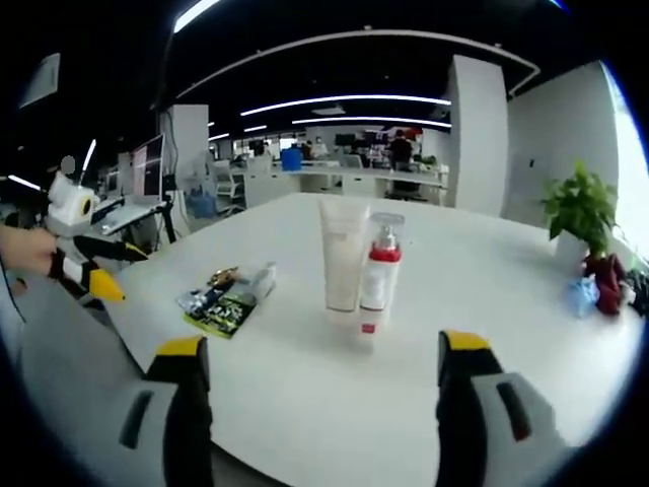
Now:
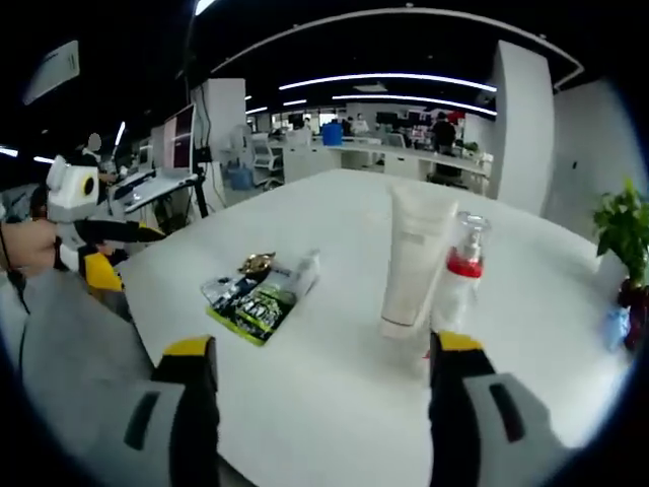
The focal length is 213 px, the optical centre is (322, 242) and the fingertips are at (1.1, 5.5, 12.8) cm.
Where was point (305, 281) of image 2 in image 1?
[263, 286]
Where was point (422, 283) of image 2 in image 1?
[353, 273]
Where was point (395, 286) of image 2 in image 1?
[330, 279]
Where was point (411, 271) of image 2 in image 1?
[340, 264]
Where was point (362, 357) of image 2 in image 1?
[316, 341]
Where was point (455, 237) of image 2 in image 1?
[372, 231]
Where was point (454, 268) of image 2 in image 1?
[374, 256]
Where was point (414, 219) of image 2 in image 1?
[336, 221]
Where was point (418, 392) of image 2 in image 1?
[366, 365]
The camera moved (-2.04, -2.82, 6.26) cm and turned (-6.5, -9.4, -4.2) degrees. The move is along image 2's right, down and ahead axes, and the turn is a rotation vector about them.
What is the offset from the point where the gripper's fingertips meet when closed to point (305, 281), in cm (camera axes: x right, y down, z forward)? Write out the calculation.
Same point in image 1: (263, 286)
Lens distortion: too large to triangulate
Depth ≈ 31.7 cm
Right of the camera = (x - centre x) × depth / focal length = (305 - 322) × 31.7 / 213 = -2.5 cm
Down from the camera = (y - centre y) × depth / focal length = (281 - 242) × 31.7 / 213 = 5.8 cm
From the fingertips = (right, down, depth) - fingertips = (-2.5, 5.8, 31.7) - (1.1, 5.5, 12.8) = (-3.6, 0.3, 18.9) cm
Between the fingers? no
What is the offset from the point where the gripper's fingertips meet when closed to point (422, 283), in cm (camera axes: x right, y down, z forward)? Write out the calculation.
Same point in image 1: (353, 273)
Lens distortion: too large to triangulate
Depth ≈ 18.8 cm
Right of the camera ≈ 9.7 cm
Down from the camera ≈ 4.0 cm
From the fingertips = (right, down, depth) - fingertips = (9.7, 4.0, 18.8) - (1.1, 5.5, 12.8) = (8.6, -1.5, 6.0) cm
Between the fingers? no
